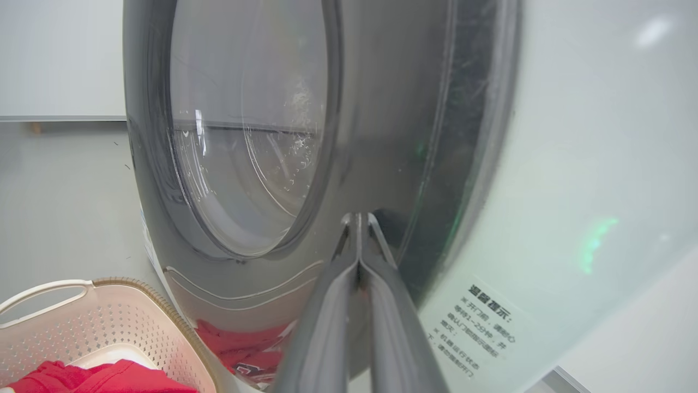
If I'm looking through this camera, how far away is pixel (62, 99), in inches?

29.7 in.

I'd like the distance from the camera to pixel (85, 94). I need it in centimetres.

78.9 cm.

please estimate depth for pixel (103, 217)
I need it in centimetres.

63.5 cm.

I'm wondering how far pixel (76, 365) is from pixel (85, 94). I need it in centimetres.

83.1 cm.

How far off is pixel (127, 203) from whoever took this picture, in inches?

27.5 in.

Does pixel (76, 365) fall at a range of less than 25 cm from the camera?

No.

